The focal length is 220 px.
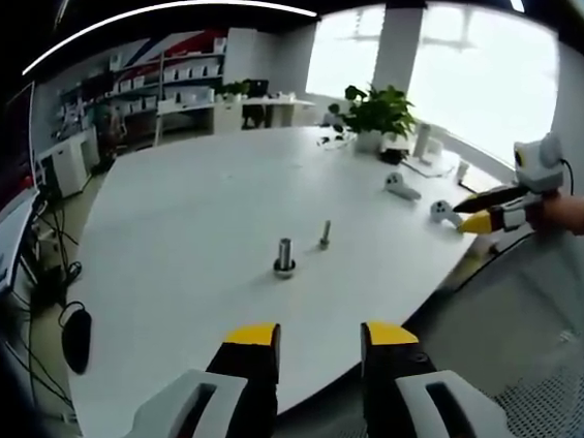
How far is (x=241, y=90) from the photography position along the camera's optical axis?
9.788ft

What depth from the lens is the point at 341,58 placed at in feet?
10.726

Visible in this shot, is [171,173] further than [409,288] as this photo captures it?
Yes

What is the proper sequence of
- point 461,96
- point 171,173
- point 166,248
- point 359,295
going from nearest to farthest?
point 359,295, point 166,248, point 171,173, point 461,96

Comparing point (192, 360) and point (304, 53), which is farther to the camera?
point (304, 53)

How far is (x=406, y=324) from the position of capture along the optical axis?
0.942ft

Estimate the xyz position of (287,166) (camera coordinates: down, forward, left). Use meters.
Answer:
(-0.182, 0.753, 0.016)

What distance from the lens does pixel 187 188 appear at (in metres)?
0.587

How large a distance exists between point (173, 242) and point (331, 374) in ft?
1.223

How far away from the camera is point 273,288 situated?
13.22 inches

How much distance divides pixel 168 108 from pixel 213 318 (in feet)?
9.618

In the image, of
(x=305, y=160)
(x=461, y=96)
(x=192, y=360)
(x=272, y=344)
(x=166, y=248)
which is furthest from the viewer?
(x=461, y=96)

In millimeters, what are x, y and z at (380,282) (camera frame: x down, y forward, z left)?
(112, 354, -156)

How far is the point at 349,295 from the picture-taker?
1.078 feet

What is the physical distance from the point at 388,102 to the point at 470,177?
0.741 m

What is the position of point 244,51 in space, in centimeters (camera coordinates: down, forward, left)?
(-415.7, 420.0, 131.6)

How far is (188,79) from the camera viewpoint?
397.0 cm

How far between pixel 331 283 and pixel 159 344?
0.290 metres

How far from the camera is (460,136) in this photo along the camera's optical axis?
2.130m

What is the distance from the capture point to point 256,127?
3971 millimetres

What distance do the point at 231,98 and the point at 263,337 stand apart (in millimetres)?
3753

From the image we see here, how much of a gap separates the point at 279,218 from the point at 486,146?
3036 mm

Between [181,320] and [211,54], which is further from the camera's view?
[211,54]
